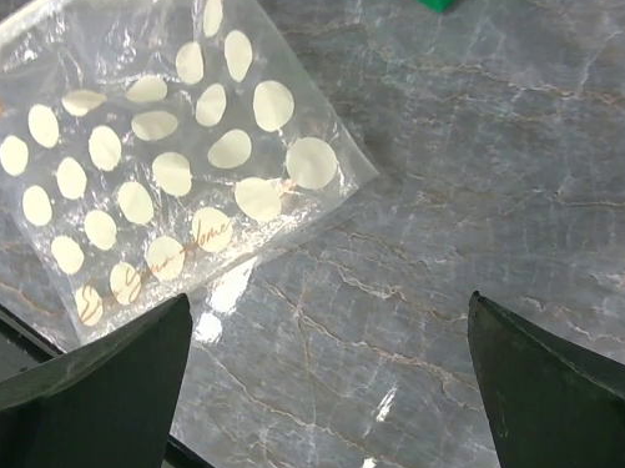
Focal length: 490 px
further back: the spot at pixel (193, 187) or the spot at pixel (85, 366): The spot at pixel (193, 187).
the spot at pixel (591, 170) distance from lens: 0.28 m.
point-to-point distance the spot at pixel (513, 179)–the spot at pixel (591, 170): 0.04 m.
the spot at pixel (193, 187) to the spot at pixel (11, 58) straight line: 0.20 m.
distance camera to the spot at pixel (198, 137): 0.32 m.
